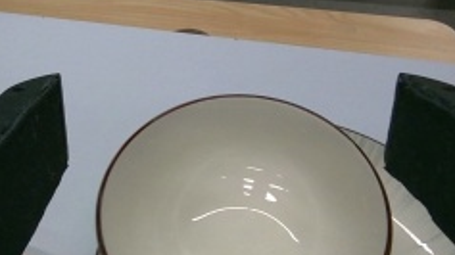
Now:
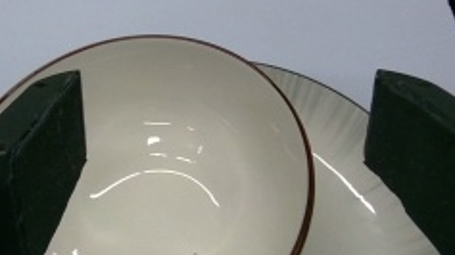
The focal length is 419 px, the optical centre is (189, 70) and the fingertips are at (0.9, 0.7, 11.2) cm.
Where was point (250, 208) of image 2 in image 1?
[328, 244]
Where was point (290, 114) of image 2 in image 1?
[368, 165]
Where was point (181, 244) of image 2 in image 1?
out of view
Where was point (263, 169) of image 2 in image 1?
[341, 211]
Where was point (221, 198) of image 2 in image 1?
[300, 236]
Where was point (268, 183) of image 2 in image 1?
[345, 223]
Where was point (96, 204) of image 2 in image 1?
[190, 232]
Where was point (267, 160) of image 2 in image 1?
[345, 203]
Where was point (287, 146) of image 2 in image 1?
[362, 196]
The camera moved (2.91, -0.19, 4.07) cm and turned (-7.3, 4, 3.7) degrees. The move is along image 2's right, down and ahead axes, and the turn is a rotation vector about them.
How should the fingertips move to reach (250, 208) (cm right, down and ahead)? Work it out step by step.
Match in image 1: (328, 244)
Lens distortion: small
With the camera's turn undone = (328, 244) rotated by (7.3, -4, -3.7) degrees = (300, 174)
Disparity in x = 300 - 250 = 50 px
Pixels from centre = 300 - 189 = 111 px
Depth = (focal length * move right - pixels from centre * move ahead) / disparity = (419 * 2.91 - 111 * 4.07) / 50 = (1219.29 - 451.77) / 50 = 767.52 / 50 = 15.4 cm
Right of the camera = (x - centre x) * depth / focal length = (250 - 189) * 15.4 / 419 = 2.2 cm
Down from the camera = (y - centre y) * depth / focal length = (208 - 70) * 15.4 / 419 = 5.1 cm
From the fingertips = (right, down, depth) - fingertips = (2.2, 5.1, 15.4) - (0.9, 0.7, 11.2) = (1.3, 4.4, 4.2) cm
Would closing now pinch that exact spot? no
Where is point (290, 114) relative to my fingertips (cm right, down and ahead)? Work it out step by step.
Match in image 1: (368, 165)
Lens distortion: small
With the camera's turn undone = (368, 165) rotated by (7.3, -4, -3.7) degrees = (335, 98)
Disparity in x = 335 - 290 = 45 px
Pixels from centre = 335 - 189 = 146 px
Depth = (focal length * move right - pixels from centre * move ahead) / disparity = (419 * 2.91 - 146 * 4.07) / 45 = (1219.29 - 594.22) / 45 = 625.07 / 45 = 13.9 cm
Right of the camera = (x - centre x) * depth / focal length = (290 - 189) * 13.9 / 419 = 3.4 cm
Down from the camera = (y - centre y) * depth / focal length = (114 - 70) * 13.9 / 419 = 1.5 cm
From the fingertips = (right, down, depth) - fingertips = (3.4, 1.5, 13.9) - (0.9, 0.7, 11.2) = (2.5, 0.8, 2.7) cm
Would closing now pinch that exact spot? no
